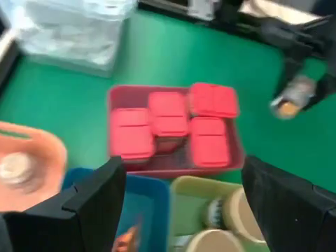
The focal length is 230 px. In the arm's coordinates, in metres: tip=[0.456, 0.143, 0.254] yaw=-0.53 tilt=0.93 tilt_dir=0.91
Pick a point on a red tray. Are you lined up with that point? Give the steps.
Red tray: at (119, 97)
Going straight down, the gripper lands at: (140, 237)
Error right in the picture ~ -0.045 m
Error up in the picture ~ 0.166 m
Picture right, in the arm's axes = (cos(yaw), sin(yaw)) = (cos(-0.53), sin(-0.53)) = (0.863, -0.506)
Picture up, in the arm's axes = (-sin(yaw), cos(yaw)) = (0.506, 0.863)
Move = error right * picture right + error up * picture up = -0.045 * (0.863, -0.506) + 0.166 * (0.506, 0.863) = (0.045, 0.166) m
Target = tip + move = (0.456, 0.143) + (0.045, 0.166) = (0.501, 0.309) m
Distance to move = sqrt(0.045**2 + 0.166**2) = 0.172 m
Lined up (within 0.02 m)? 0.172 >= 0.02, so no
